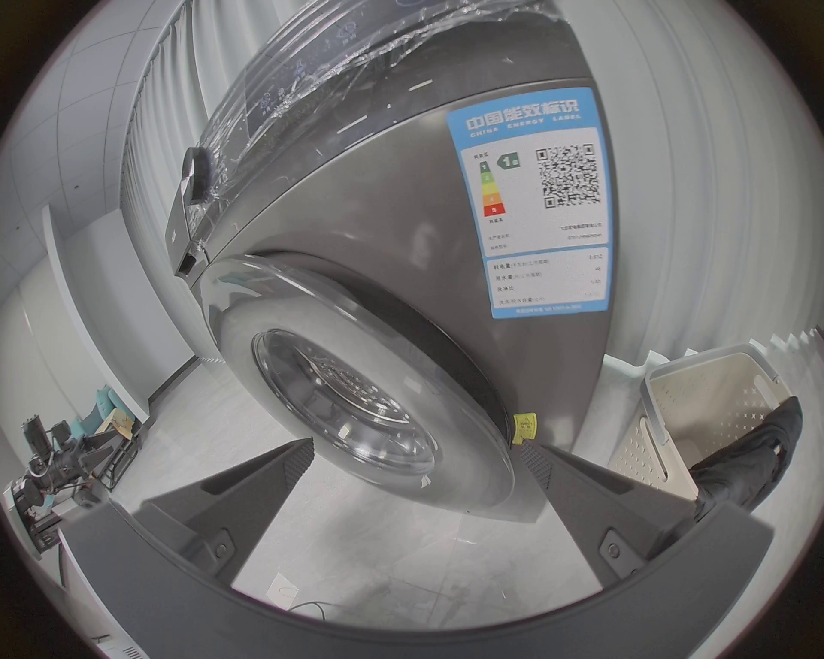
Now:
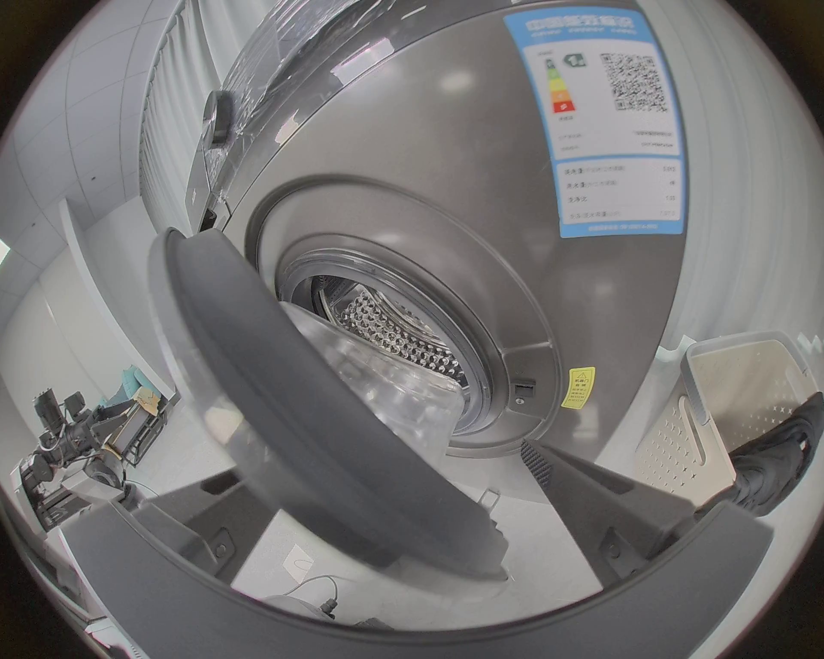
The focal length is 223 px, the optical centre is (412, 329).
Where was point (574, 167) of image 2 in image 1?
[501, 262]
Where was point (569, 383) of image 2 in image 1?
[515, 426]
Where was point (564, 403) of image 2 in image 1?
[514, 441]
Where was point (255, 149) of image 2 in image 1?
[230, 212]
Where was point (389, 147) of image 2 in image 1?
[344, 235]
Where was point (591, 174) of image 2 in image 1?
[519, 266]
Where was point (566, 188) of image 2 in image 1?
[495, 280]
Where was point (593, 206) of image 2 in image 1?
[521, 293]
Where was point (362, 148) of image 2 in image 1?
[322, 233]
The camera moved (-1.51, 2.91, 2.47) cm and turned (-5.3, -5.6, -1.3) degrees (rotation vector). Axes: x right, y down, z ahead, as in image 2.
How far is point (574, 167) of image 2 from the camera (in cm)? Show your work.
Match in image 1: (501, 262)
Lens distortion: too large to triangulate
Depth ≈ 7.1 cm
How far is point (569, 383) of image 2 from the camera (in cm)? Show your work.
Match in image 1: (515, 426)
Lens distortion: too large to triangulate
Depth ≈ 14.8 cm
